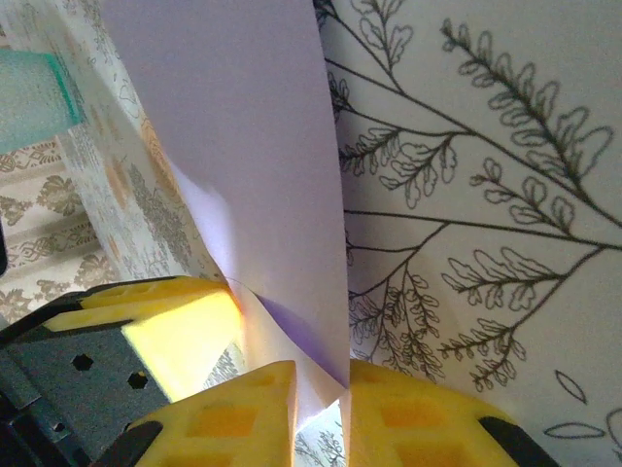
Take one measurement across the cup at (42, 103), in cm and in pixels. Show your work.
True size ~ 6.4 cm
Endpoints: (42, 53), (42, 141)
Size in pixels = 141 - 53 = 88 px
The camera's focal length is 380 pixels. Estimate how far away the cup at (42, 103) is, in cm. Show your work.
Distance from the camera = focal length * true size / size in pixels = 380 * 6.4 / 88 = 27.6 cm
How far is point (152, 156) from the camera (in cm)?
17.7
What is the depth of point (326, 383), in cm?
11.0
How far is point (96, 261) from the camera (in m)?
0.644
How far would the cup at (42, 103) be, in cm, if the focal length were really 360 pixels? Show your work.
Distance from the camera = focal length * true size / size in pixels = 360 * 6.4 / 88 = 26.2 cm
